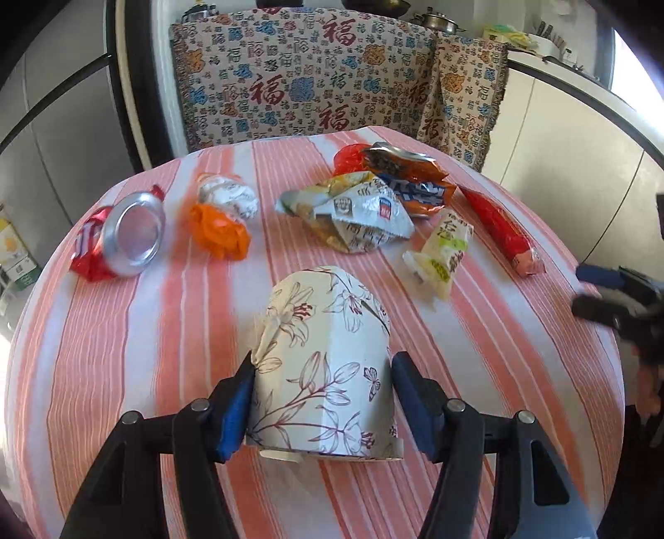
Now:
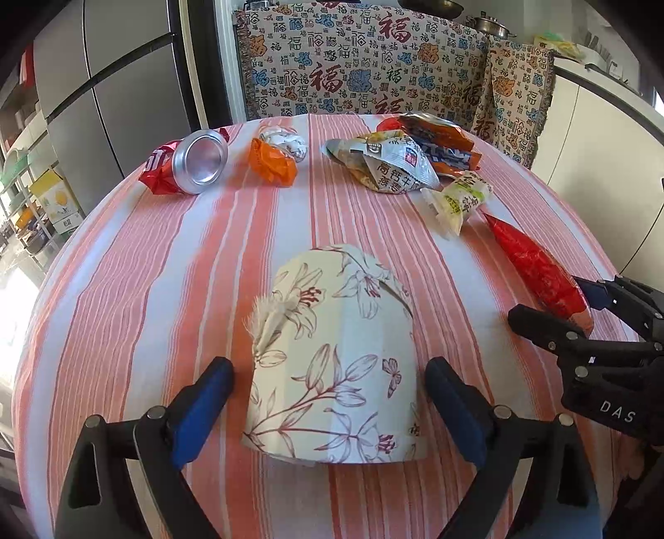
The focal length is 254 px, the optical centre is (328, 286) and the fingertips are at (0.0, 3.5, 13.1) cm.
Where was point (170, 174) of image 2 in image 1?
[103, 259]
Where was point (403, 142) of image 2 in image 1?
[374, 190]
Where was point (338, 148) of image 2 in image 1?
[295, 201]
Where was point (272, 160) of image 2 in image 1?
[218, 230]
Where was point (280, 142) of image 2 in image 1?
[225, 200]
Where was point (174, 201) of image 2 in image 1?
[115, 286]
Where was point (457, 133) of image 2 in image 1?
[432, 166]
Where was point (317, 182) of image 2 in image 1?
[275, 249]
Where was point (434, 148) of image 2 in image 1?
[404, 184]
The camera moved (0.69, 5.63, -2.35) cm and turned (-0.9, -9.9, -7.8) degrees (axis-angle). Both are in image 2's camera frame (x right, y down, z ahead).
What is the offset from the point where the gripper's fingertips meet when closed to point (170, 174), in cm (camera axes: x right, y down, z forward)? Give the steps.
Same point in image 1: (103, 259)
Lens distortion: too large to triangulate
Depth: about 17.3 cm
Right of the camera: about -13.6 cm
Down from the camera: about -9.6 cm
Offset = (right, down, depth) - fingertips = (-13.6, -9.6, 17.3) - (0.0, 3.5, 13.1) = (-13.6, -13.1, 4.2) cm
Between the fingers? no
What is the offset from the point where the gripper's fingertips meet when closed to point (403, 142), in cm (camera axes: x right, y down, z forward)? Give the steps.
Same point in image 1: (374, 190)
Lens distortion: too large to triangulate
Depth: about 17.7 cm
Right of the camera: about 6.1 cm
Down from the camera: about -11.8 cm
Offset = (right, down, depth) - fingertips = (6.1, -11.8, 17.7) - (0.0, 3.5, 13.1) = (6.1, -15.3, 4.6) cm
Between the fingers? no
